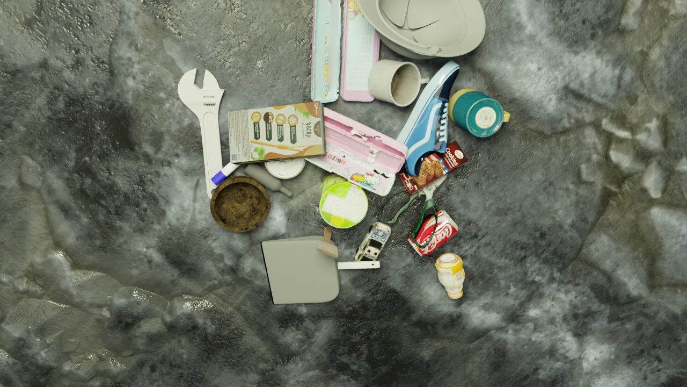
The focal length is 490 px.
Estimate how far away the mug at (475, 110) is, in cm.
100.4
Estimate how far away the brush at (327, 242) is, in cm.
104.2
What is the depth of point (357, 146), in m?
0.926
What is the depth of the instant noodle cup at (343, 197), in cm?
102.9
